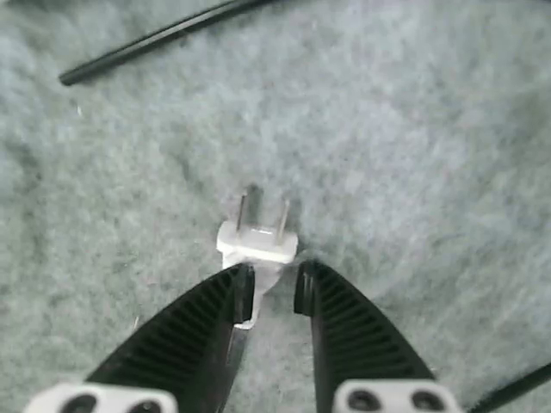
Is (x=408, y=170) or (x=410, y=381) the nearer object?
(x=410, y=381)

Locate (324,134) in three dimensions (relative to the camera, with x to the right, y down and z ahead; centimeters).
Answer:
(1.1, -2.0, 10.9)

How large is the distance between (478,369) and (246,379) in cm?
9.0

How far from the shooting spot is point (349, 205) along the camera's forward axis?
0.389 ft

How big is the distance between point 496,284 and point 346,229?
0.06 m

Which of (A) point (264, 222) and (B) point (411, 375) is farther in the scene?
(A) point (264, 222)

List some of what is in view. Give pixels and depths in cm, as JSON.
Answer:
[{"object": "white two-prong plug", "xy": [257, 243], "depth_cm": 11.9}]

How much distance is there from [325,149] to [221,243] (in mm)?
43

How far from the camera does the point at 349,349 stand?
8.9cm

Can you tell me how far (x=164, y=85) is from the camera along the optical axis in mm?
104

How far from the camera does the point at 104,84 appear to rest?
10.5 cm

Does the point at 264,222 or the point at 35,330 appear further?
the point at 35,330

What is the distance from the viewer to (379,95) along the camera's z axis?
103mm

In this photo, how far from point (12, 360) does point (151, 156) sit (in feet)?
0.36

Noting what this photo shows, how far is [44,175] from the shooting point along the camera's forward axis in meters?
0.12

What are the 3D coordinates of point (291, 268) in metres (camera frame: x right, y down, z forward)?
(0.003, 0.021, 0.129)

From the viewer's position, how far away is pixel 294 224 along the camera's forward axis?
0.402 feet

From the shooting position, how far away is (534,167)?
11.1 centimetres
